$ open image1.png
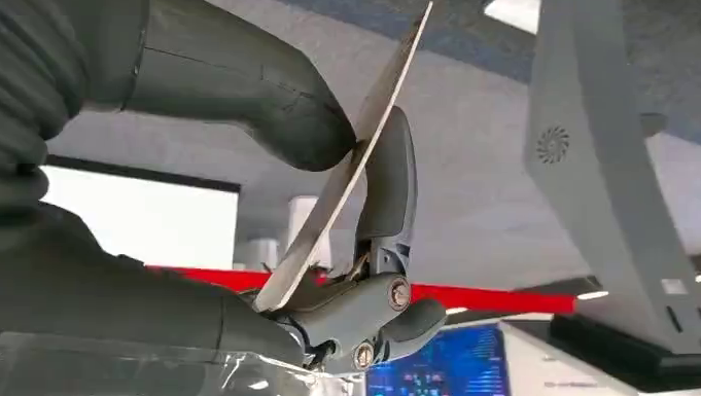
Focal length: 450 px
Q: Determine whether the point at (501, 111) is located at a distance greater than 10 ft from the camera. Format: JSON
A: {"result": false}
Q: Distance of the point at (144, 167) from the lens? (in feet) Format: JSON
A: {"result_ft": 7.5}
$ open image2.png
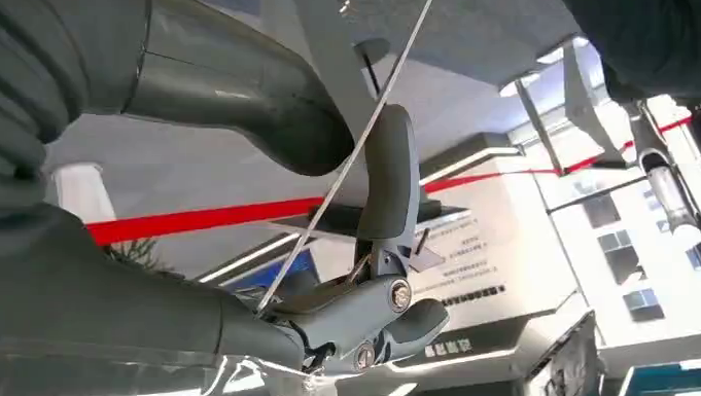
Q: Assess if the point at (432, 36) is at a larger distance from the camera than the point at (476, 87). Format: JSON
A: {"result": false}
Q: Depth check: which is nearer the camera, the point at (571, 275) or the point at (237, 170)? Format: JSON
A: {"result": "point at (237, 170)"}
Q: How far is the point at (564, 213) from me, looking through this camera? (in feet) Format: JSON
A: {"result_ft": 17.2}
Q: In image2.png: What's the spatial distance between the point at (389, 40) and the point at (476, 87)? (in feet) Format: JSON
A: {"result_ft": 4.6}
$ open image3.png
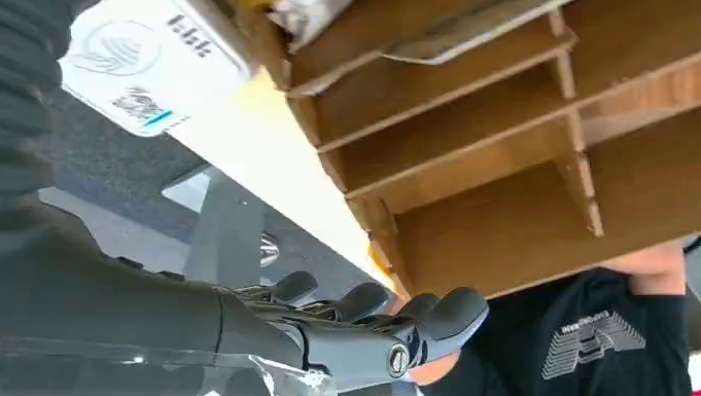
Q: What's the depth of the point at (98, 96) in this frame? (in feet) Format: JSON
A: {"result_ft": 0.7}
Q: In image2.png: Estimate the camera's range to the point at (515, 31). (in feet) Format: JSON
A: {"result_ft": 9.0}
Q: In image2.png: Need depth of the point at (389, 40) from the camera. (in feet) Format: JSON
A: {"result_ft": 7.6}
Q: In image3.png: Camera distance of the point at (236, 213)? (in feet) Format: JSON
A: {"result_ft": 4.7}
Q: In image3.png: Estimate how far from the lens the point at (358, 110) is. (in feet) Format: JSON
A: {"result_ft": 0.6}
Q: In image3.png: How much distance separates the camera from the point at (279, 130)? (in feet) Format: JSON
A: {"result_ft": 1.0}
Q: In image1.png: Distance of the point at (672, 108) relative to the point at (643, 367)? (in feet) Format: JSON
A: {"result_ft": 5.1}
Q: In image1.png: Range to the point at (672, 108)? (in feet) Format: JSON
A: {"result_ft": 6.0}
